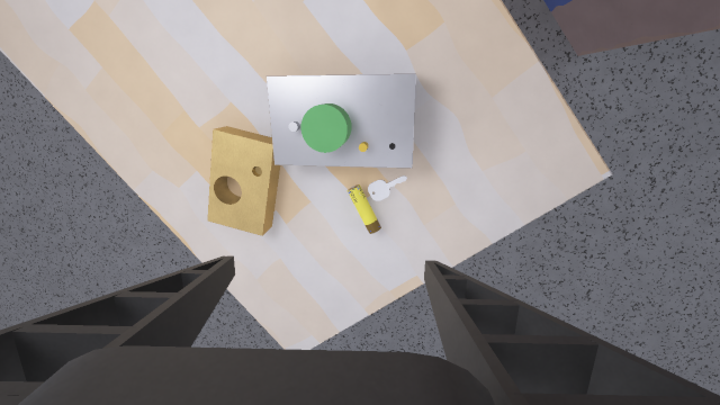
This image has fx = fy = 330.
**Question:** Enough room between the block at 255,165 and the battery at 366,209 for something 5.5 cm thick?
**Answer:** Yes.

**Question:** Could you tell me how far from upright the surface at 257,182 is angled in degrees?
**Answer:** 89 deg.

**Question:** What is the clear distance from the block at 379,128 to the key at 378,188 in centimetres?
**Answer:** 2.2 cm.

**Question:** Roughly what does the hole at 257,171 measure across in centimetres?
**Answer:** 1.3 cm.

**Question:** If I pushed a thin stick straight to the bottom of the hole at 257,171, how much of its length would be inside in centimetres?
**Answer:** 0.9 cm.

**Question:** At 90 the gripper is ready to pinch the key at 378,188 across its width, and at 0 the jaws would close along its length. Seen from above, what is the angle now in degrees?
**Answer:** 30 deg.

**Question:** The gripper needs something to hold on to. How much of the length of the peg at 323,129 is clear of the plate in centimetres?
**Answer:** 2.6 cm.

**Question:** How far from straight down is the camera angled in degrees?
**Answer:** 21 deg.

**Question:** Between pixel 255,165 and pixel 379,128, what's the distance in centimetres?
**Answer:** 16.5 cm.

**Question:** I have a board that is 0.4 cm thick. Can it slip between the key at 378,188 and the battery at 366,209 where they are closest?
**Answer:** Yes.

